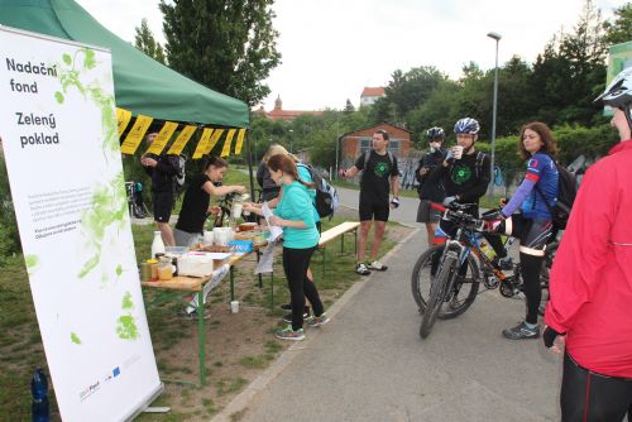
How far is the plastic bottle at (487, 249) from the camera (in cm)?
497.7
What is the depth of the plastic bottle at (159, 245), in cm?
402.0
